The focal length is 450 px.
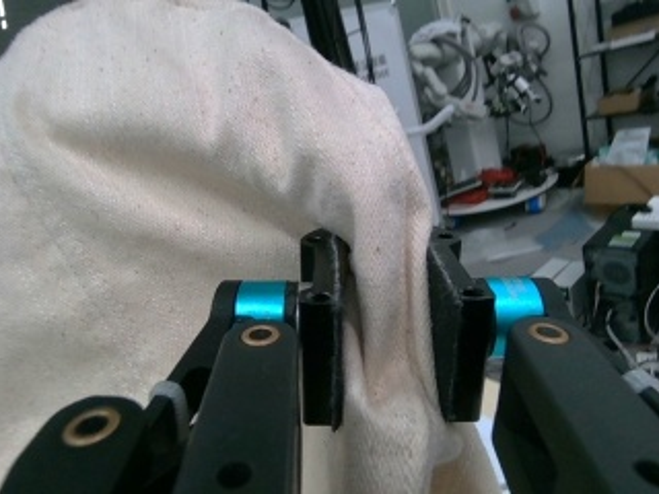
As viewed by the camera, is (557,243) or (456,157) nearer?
(557,243)

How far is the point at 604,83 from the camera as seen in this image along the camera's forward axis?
2.865 m

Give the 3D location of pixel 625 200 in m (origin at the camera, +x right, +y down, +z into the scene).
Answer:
(1.509, -0.237, 2.268)

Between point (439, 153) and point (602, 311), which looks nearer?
point (602, 311)

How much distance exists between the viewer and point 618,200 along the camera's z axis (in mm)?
2294

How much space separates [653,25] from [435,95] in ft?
3.965

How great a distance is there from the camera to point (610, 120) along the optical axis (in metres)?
2.788

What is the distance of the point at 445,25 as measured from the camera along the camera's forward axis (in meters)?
2.700

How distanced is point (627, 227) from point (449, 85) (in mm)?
1613

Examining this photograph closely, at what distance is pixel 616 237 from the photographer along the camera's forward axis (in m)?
1.456

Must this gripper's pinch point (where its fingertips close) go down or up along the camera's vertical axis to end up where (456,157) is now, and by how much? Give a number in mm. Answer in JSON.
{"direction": "up", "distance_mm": 615}

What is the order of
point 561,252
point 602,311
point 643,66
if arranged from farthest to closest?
point 643,66, point 561,252, point 602,311

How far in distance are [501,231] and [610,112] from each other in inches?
37.94

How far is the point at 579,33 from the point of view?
2768 mm

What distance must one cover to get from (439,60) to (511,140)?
0.990 metres

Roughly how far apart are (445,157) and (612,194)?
1.055 meters

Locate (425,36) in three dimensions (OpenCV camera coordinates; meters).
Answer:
(0.577, -1.273, 2.683)

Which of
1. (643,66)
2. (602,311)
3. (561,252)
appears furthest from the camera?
(643,66)

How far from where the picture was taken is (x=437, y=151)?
301.4 cm

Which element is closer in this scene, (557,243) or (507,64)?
(557,243)

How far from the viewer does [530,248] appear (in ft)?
7.755

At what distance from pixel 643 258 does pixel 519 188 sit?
1497mm

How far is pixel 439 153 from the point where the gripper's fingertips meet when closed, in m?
3.067

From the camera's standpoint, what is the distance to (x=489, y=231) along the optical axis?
2744 mm

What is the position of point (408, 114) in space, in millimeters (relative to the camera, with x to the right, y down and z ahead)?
(425, -713, 2397)

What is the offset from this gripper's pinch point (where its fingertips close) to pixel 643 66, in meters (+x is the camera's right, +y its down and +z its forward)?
(1.888, -1.096, 2.564)
